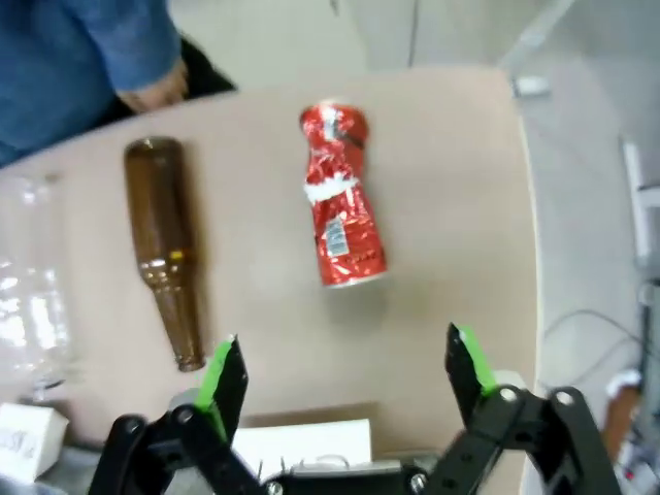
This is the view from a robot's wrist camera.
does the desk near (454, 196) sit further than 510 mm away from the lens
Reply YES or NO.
NO

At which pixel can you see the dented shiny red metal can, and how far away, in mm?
(340, 222), 258 mm

